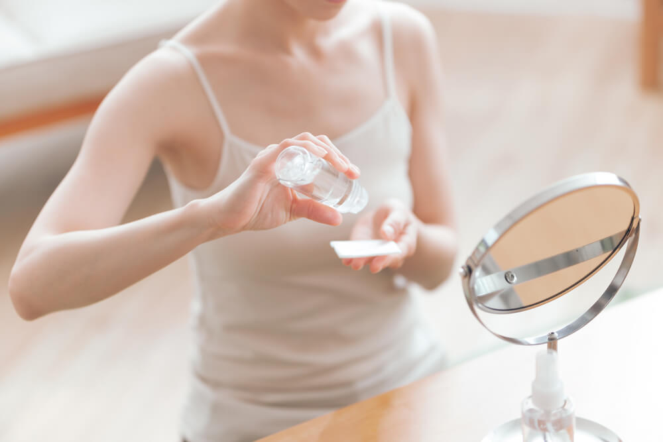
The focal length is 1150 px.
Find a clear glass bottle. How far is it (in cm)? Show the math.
Location: (319, 180)
Edge pixels: (277, 157), (365, 206)
Span in pixels = √((365 − 277)² + (206 − 157)²) = 101 px
True span ≈ 9.9 cm
Depth = focal length × true span / span in pixels = 1150 × 9.9 / 101 = 112.7 cm
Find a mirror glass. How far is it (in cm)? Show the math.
Location: (553, 249)
Edge pixels: (475, 302), (634, 195)
Span in pixels = √((634 − 475)² + (302 − 195)²) = 192 px
True span ≈ 18.3 cm
Depth = focal length × true span / span in pixels = 1150 × 18.3 / 192 = 109.6 cm
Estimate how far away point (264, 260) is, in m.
1.45
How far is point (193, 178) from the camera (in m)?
1.43
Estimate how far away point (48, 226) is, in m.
1.25
